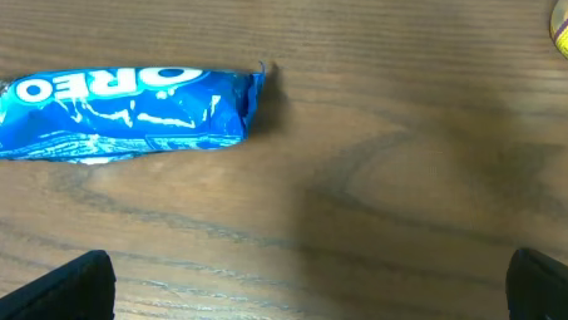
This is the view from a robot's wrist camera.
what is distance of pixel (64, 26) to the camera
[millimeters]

259 mm

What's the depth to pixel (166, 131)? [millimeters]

186 mm

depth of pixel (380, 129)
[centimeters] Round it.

22 cm

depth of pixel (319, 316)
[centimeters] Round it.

19 cm

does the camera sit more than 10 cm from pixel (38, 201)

yes

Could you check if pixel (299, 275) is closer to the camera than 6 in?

no

